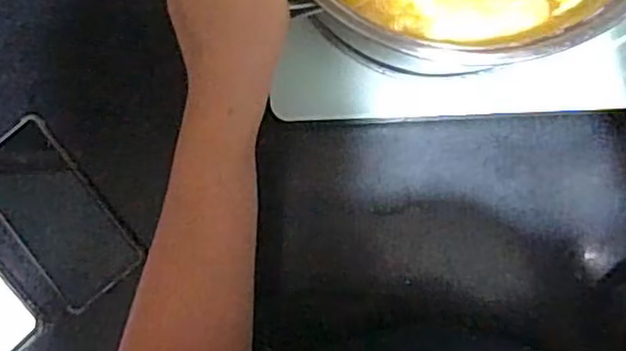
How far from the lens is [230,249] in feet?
1.200

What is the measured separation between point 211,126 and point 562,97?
0.981ft

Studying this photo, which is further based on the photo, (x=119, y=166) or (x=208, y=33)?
(x=119, y=166)

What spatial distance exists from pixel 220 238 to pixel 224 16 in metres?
0.121

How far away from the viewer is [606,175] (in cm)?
56.0

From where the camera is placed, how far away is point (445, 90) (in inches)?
20.56

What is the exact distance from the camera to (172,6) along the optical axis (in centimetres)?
36.7

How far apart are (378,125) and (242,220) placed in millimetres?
219

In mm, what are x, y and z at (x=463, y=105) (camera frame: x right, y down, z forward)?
(120, -57, 525)

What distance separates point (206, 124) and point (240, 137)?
20mm

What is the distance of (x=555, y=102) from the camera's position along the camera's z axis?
516mm

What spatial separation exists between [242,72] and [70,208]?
272 millimetres

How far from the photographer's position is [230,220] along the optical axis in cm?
36.2

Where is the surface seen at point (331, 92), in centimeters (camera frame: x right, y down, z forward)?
(1.4, -6.7, 50.9)

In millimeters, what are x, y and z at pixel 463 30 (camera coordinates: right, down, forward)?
(91, -89, 394)

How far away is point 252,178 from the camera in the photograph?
37.5cm

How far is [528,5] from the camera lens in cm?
39.6

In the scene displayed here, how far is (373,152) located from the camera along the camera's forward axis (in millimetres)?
556

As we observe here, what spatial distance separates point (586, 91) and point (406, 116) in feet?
0.452

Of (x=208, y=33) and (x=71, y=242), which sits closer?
(x=208, y=33)
